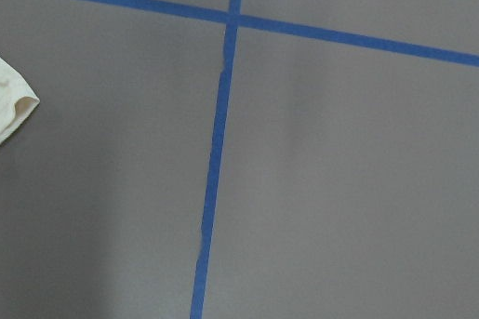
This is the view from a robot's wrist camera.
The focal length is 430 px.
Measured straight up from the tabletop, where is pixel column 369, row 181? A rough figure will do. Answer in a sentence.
Relative to the tabletop, the height of pixel column 369, row 181 is 0 cm.
